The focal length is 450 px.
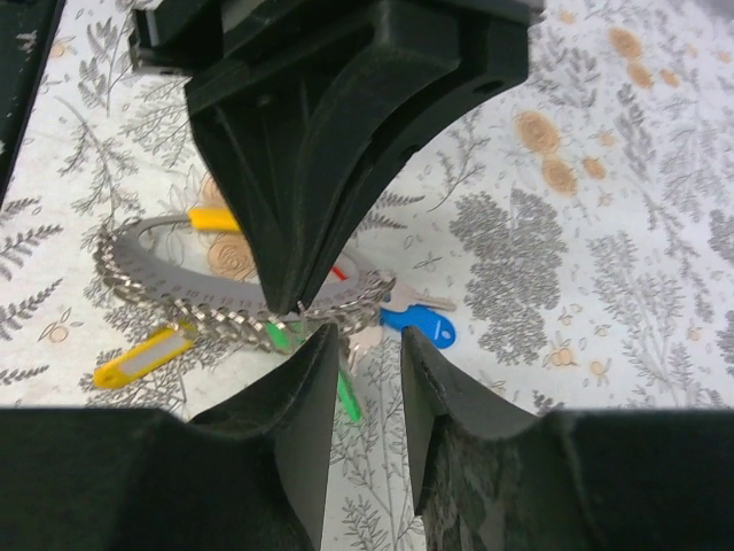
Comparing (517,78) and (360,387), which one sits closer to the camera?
(517,78)

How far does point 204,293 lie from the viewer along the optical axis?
18.9 centimetres

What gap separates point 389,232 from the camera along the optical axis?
0.923 feet

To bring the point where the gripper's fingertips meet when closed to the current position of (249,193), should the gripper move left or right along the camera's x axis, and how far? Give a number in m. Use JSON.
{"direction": "left", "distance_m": 0.042}

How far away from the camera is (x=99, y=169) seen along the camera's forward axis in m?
0.24

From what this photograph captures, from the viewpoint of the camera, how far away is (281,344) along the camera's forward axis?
0.19 meters

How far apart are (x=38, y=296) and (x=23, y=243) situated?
2.9cm

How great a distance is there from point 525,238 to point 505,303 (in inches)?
2.14

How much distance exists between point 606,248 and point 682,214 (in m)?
0.10

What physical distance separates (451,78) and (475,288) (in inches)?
7.57

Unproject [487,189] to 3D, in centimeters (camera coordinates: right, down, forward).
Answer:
(8.2, -6.4, 31.6)

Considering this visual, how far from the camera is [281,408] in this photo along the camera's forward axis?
8.0 centimetres

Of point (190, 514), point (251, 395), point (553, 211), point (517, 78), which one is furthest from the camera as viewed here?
point (553, 211)

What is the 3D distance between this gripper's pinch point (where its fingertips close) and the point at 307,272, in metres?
0.03

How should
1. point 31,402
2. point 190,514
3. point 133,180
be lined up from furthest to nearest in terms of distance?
point 133,180, point 31,402, point 190,514

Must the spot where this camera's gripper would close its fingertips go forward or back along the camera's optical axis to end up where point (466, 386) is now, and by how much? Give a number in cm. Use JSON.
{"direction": "back", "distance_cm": 5.5}

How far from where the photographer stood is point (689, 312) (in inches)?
12.96

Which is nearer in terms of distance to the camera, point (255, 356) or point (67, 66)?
point (255, 356)

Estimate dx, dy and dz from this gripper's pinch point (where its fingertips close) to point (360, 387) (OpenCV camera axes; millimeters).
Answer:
(-5, 39, 93)

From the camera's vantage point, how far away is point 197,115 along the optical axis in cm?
14.5

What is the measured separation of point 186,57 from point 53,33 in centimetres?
20.4

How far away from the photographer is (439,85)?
0.356 ft

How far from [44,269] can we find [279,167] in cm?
15.6

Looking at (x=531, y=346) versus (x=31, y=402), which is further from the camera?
(x=531, y=346)

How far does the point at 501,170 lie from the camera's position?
1.071 ft

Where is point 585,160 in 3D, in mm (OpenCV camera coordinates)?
(171, -96, 356)

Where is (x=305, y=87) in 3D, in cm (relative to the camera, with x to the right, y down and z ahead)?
(-1.6, -4.9, 11.3)
